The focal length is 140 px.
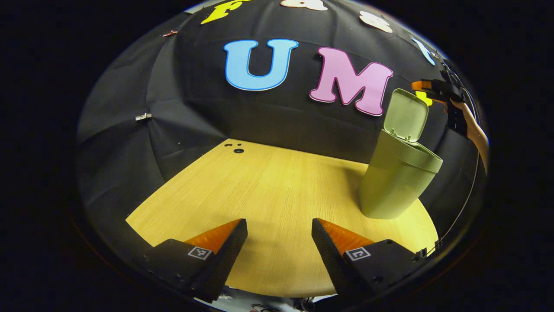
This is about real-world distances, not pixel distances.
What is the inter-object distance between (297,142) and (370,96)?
0.457m

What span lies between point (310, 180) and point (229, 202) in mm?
324

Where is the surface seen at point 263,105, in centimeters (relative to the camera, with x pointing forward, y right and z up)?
(60.1, -6.7, 28.6)

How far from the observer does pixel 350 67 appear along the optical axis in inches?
15.98

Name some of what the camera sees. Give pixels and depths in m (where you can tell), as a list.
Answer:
- thin cable (464,205)
- green desktop bin (392,181): 0.272 m
- wooden table (259,186): 0.476 m

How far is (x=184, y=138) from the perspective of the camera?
2.192 ft

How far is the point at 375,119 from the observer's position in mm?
520

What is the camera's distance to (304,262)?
23.0 cm

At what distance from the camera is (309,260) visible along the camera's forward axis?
0.773 ft

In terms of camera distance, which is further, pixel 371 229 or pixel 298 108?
pixel 298 108

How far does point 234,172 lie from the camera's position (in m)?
0.528

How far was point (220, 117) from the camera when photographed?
0.671 meters

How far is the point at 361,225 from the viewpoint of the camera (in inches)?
13.07

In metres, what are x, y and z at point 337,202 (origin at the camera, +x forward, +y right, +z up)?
(0.433, 0.210, -0.168)

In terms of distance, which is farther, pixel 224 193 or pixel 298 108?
pixel 298 108

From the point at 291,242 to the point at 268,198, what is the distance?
177 millimetres

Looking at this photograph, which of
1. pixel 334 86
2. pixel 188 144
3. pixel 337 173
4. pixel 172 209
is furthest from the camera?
pixel 188 144

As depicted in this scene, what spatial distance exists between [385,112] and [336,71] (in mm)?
313
